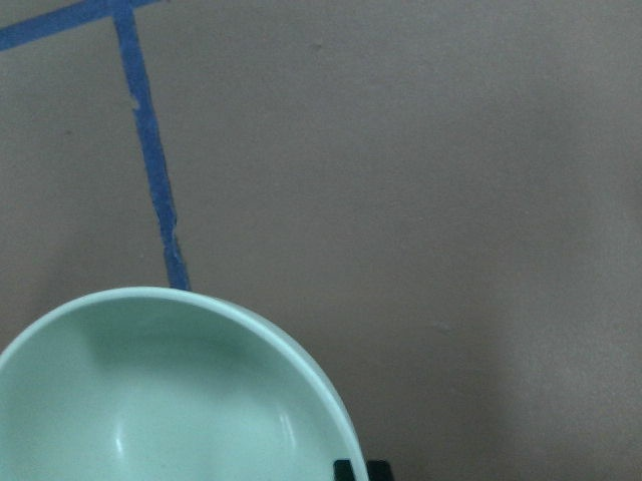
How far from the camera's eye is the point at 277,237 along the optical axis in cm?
19.7

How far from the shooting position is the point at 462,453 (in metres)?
0.191

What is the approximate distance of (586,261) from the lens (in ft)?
0.584

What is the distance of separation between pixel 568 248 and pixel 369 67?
0.345 ft

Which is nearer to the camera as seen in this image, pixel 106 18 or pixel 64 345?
pixel 64 345

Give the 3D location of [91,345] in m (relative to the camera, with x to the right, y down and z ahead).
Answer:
(-0.089, 0.041, 0.180)

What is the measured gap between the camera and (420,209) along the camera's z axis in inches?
7.36

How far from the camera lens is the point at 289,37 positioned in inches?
7.49

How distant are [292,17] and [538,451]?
0.663ft

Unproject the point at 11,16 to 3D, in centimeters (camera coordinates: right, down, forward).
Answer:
(-14.1, -10.1, 20.9)

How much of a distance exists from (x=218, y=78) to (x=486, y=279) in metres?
0.138

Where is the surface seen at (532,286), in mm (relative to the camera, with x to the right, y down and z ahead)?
(82, 18, 182)

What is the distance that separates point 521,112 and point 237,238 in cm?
12.5

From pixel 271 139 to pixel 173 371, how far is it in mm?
103

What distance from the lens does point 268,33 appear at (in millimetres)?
191

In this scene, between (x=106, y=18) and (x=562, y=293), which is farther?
(x=106, y=18)

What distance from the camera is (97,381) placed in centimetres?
18.6

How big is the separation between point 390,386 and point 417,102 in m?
0.117

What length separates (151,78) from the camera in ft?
0.659

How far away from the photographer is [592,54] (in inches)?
6.80
